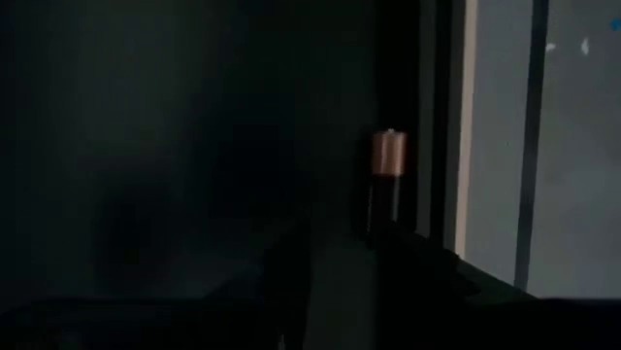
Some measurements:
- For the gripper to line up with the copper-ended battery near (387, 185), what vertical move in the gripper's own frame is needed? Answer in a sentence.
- In the eye-in-hand camera, the up/down gap between the gripper's aim and the copper-ended battery near (387, 185) is 0.4 in up.
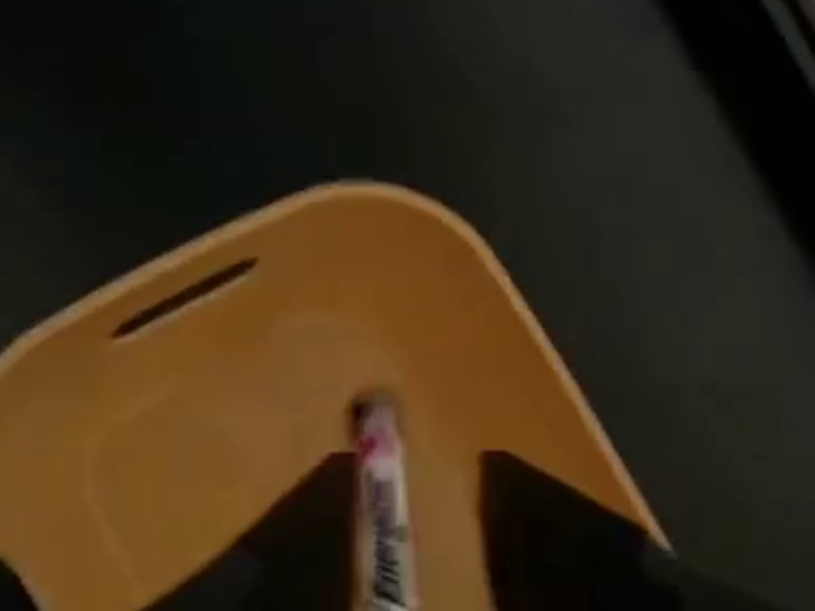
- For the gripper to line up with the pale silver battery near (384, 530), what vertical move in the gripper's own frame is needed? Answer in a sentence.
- In the eye-in-hand camera, the up/down gap between the gripper's aim and the pale silver battery near (384, 530) is 1.8 in down.
